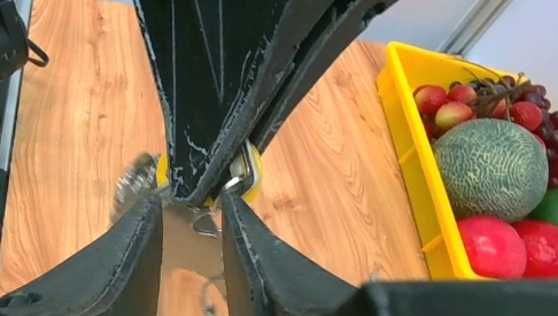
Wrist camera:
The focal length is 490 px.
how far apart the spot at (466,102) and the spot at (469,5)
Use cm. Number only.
31.7

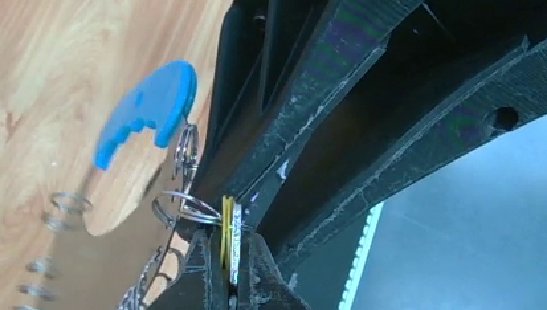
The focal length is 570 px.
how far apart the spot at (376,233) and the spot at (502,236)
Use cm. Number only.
16.5

